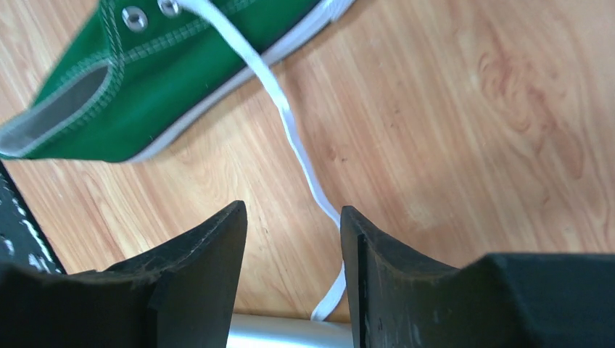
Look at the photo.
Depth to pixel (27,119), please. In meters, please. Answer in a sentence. I'd say 0.161 m.
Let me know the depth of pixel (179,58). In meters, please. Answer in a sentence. Its depth is about 0.162 m.
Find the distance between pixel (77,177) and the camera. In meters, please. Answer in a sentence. Its depth is about 0.249 m.
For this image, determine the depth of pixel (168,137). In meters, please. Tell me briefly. 0.201 m, roughly.
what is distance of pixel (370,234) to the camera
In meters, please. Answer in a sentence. That's 0.102 m.
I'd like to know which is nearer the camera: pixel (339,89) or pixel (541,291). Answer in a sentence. That's pixel (541,291).
